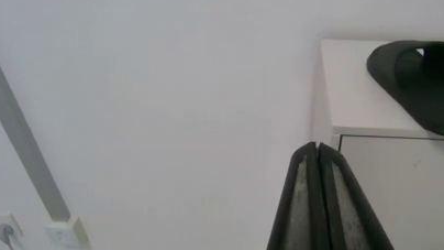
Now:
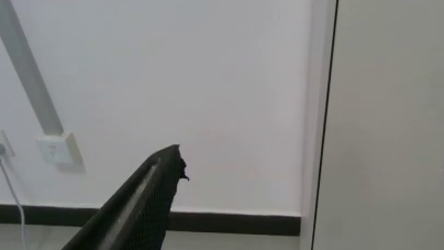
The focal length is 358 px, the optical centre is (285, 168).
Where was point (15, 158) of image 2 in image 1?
[24, 237]
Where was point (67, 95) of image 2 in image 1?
[74, 188]
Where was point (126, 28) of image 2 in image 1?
[132, 136]
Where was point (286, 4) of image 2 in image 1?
[285, 120]
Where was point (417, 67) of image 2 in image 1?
[406, 238]
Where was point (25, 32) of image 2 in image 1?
[34, 138]
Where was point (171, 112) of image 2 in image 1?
[175, 204]
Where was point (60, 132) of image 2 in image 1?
[68, 218]
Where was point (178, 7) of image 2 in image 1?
[182, 120]
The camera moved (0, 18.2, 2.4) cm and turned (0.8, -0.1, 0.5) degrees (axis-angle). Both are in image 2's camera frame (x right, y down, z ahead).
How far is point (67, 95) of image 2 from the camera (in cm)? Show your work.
In image 1: (74, 188)
Lens distortion: small
Corrected for the turn = (74, 188) rotated by (-0.8, 0.1, -0.5) degrees = (75, 195)
Disparity in y = 195 - 95 = 100 px
Pixels from centre = 195 - 168 = 27 px
Depth = (focal length * move down - pixels from centre * move ahead) / disparity = (358 * 18.2 - 27 * 2.4) / 100 = (6515.6 - 64.8) / 100 = 6450.8 / 100 = 64.5 cm
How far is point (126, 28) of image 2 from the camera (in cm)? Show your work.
In image 1: (132, 136)
Lens distortion: small
Corrected for the turn = (132, 136) rotated by (-0.8, 0.1, -0.5) degrees = (133, 142)
Disparity in y = 142 - 28 = 114 px
Pixels from centre = 142 - 168 = -26 px
Depth = (focal length * move down - pixels from centre * move ahead) / disparity = (358 * 18.2 - (-26) * 2.4) / 114 = (6515.6 - (-62.4)) / 114 = 6578 / 114 = 57.7 cm
